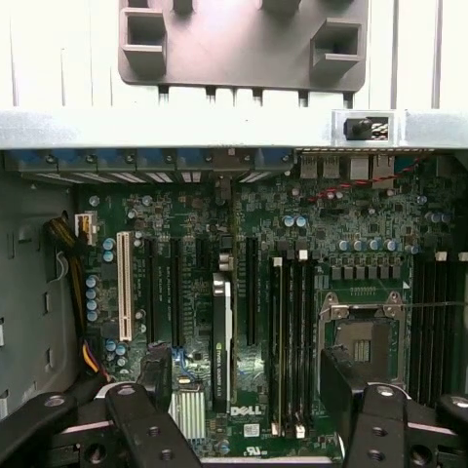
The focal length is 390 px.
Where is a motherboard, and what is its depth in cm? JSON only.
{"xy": [253, 275], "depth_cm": 31.3}
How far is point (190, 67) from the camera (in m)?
0.32
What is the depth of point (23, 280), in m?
0.22
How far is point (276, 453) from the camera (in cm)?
33.1
